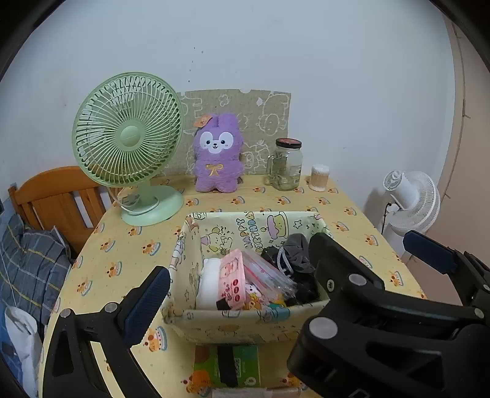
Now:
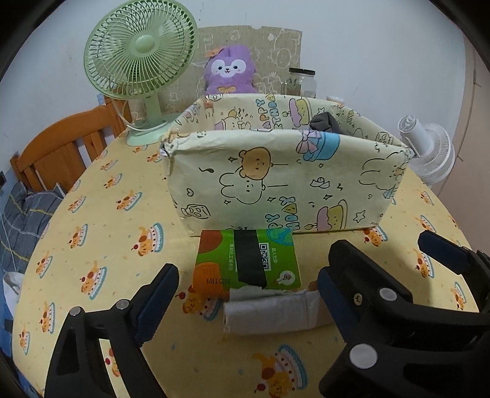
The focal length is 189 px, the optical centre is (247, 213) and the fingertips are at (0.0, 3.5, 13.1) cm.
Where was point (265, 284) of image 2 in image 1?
[237, 385]
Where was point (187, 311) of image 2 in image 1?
[189, 391]
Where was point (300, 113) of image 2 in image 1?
[277, 228]
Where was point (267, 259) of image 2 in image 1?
[238, 369]
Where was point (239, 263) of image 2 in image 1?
[221, 371]
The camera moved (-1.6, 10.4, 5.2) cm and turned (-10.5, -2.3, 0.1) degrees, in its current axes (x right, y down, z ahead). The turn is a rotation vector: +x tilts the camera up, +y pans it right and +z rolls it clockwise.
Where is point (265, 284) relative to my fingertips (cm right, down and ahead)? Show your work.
Match in image 1: (237, 385)
Lens distortion: too large to triangulate
Depth by eye ~ 11.2 cm
Right of the camera ~ 1.1 cm
Down from the camera ~ 4.4 cm
From the fingertips = (right, down, depth) - fingertips = (1.1, 4.4, 11.2) - (0.0, 3.5, 13.1) = (1.1, 0.9, -1.9) cm
Is that point where the fingertips would close? yes
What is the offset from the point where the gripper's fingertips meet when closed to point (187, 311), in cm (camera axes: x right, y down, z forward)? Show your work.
Match in image 1: (189, 391)
Lens distortion: too large to triangulate
Depth by eye ~ 12.2 cm
Right of the camera ~ -4.5 cm
Down from the camera ~ 7.2 cm
From the fingertips = (right, down, depth) - fingertips = (-4.5, 7.2, 12.2) - (0.0, 3.5, 13.1) = (-4.5, 3.7, -0.9) cm
Is that point where the fingertips would close? no
